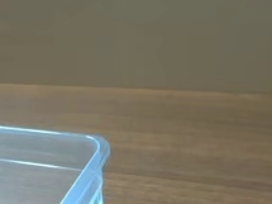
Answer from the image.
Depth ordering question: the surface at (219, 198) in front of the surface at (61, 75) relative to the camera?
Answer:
yes
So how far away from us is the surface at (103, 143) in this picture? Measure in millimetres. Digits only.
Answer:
313
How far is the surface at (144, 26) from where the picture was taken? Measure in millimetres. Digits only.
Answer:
611
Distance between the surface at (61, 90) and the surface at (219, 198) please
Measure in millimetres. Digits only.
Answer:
353
